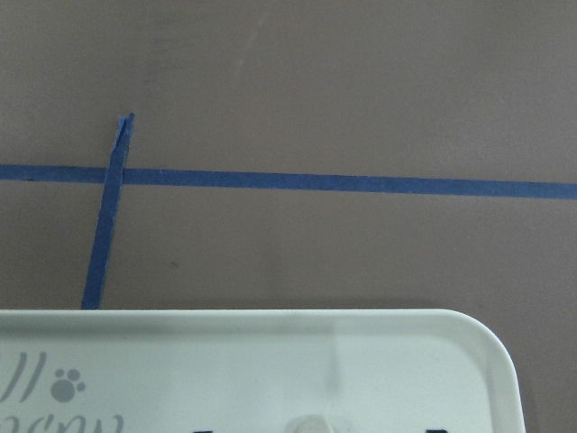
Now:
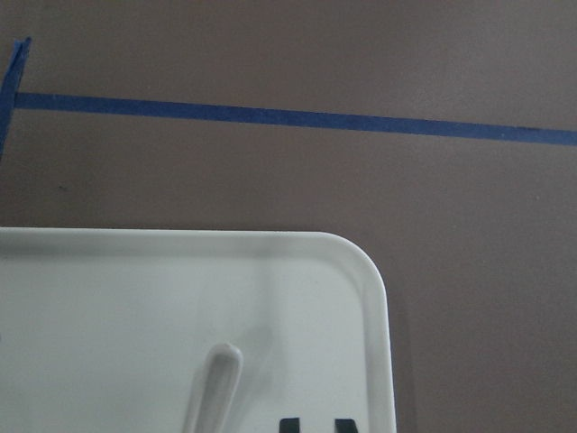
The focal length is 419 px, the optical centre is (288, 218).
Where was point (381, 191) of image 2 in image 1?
[494, 260]
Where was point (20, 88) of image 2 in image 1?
[127, 164]
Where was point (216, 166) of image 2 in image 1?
[324, 237]
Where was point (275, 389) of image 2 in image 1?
out of view
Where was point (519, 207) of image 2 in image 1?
out of view
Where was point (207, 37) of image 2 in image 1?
[304, 105]
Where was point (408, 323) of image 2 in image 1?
[537, 403]
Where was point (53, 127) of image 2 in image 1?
[162, 202]
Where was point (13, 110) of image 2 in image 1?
[122, 186]
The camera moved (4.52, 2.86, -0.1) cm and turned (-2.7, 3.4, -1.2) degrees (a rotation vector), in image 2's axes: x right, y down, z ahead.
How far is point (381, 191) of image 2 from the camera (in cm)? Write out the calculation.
Match in image 1: (494, 260)
Lens distortion: small
With the camera's turn undone = (494, 260) rotated by (2.7, -3.4, 1.2) degrees = (463, 243)
Disparity in x = 463 − 381 = 82 px
Pixels from centre = 463 − 288 = 175 px
Depth = (focal length × move right − pixels from centre × move ahead) / disparity = (419 × 4.52 − 175 × (-0.1)) / 82 = (1893.88 − (-17.5)) / 82 = 1911.38 / 82 = 23.3 cm
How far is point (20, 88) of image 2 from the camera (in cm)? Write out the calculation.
Match in image 1: (127, 164)
Lens distortion: small
With the camera's turn undone = (127, 164) rotated by (2.7, -3.4, 1.2) degrees = (98, 138)
Disparity in x = 98 − 20 = 78 px
Pixels from centre = 98 − 288 = -190 px
Depth = (focal length × move right − pixels from centre × move ahead) / disparity = (419 × 4.52 − (-190) × (-0.1)) / 78 = (1893.88 − 19) / 78 = 1874.88 / 78 = 24.0 cm
